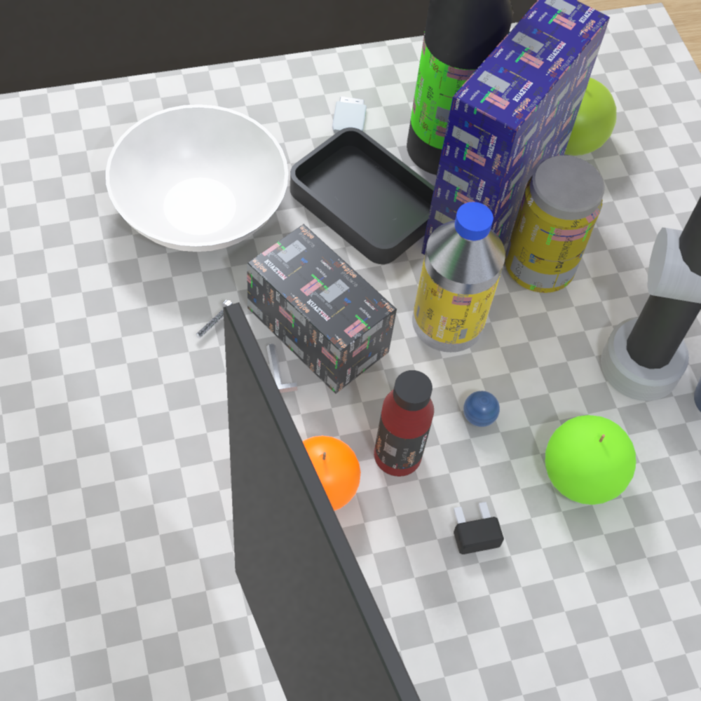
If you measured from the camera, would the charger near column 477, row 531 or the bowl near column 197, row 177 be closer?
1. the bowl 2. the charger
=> 2
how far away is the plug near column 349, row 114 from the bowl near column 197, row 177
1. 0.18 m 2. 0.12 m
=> 1
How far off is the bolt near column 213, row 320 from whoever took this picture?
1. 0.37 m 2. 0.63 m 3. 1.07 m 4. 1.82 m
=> 3
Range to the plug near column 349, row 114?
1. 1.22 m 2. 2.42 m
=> 1
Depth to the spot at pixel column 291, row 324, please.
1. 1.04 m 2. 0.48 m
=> 1
